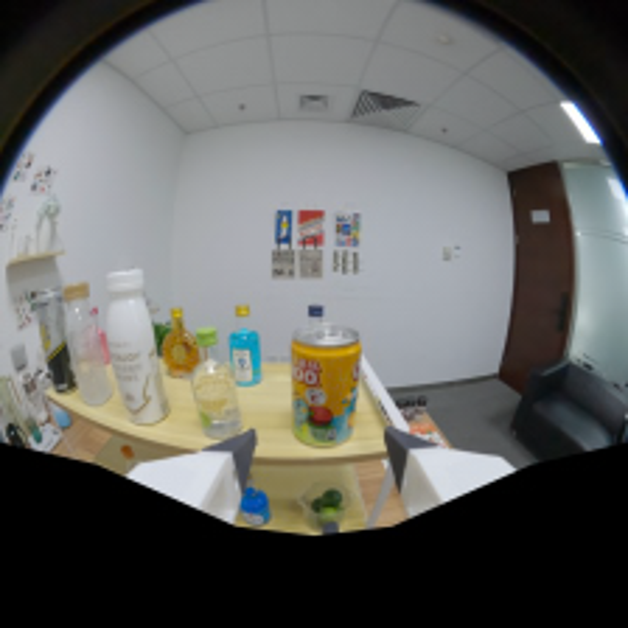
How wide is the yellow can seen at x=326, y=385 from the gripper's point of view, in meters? 0.048 m
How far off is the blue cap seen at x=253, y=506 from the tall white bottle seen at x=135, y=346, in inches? 8.6 in
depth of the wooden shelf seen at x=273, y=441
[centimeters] 19.1 cm
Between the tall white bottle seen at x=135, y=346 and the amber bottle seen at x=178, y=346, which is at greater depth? the amber bottle
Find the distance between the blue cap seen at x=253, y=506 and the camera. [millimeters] 214 mm
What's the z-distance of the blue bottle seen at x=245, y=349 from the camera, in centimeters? 27.6 cm
